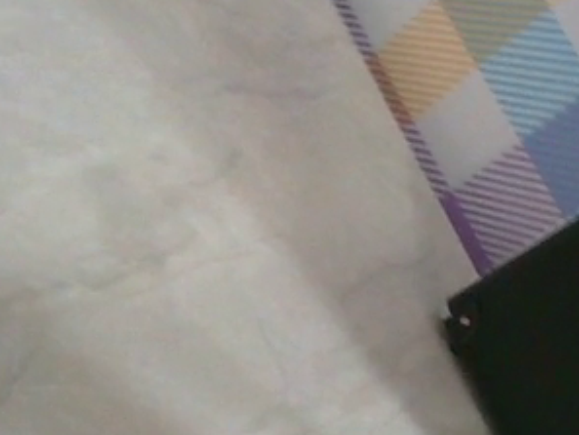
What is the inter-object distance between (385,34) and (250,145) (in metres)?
0.33

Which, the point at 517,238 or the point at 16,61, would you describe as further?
the point at 517,238

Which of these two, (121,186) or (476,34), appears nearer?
(121,186)

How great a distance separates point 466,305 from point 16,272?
0.33 metres

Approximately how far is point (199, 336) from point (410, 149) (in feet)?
1.23

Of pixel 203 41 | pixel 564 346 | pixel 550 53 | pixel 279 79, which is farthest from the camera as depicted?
pixel 550 53

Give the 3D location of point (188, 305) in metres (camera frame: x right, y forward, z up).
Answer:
(-0.056, 0.442, -0.050)

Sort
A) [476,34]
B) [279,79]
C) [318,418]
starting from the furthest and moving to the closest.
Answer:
[476,34]
[279,79]
[318,418]

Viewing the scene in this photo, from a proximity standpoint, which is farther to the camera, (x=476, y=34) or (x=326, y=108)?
(x=476, y=34)

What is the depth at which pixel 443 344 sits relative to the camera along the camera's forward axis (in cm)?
59.1

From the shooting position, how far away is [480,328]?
565mm

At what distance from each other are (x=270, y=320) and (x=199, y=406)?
3.50 inches

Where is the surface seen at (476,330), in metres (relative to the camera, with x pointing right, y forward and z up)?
(0.142, 0.567, -0.086)

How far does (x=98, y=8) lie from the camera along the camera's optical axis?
1.783ft

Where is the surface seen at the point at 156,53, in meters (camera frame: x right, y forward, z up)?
(-0.088, 0.558, 0.110)

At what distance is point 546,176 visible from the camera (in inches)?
28.41

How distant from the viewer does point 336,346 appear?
0.51 meters

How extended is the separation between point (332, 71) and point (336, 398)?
0.35 m

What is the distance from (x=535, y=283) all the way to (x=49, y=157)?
32.7 centimetres

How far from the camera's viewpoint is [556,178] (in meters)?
0.72

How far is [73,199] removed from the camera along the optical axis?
1.418 feet

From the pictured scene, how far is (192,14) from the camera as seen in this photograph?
2.025 ft

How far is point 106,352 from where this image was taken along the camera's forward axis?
389mm
